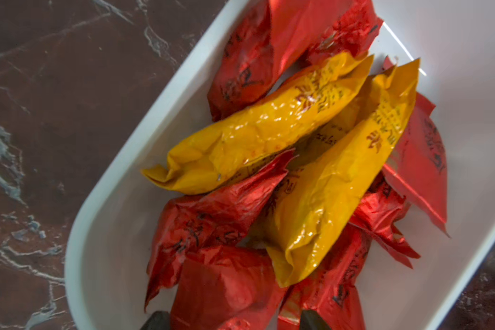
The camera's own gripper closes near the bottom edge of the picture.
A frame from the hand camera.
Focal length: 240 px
**Question:** aim check on the red tea bag at column 212, row 219, tolerance 1 cm
**Answer:** No

**Question:** How far to go forward till I'm level with the white storage box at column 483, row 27? Answer in cm. Reply in plain English.
**Answer:** Estimated 9.6 cm.

**Question:** Estimate the camera's range to the red tea bag at column 212, row 219. Answer in cm. Reply in plain English.
**Answer:** Somewhere near 10.9 cm.

**Question:** The white storage box is to the right of the end effector, true?
**Answer:** Yes

**Question:** Vertically, in the tool's frame, how far is it from the tool tip's line to the white storage box? Answer in cm. Reply in plain English.
**Answer:** Roughly 10.2 cm up.

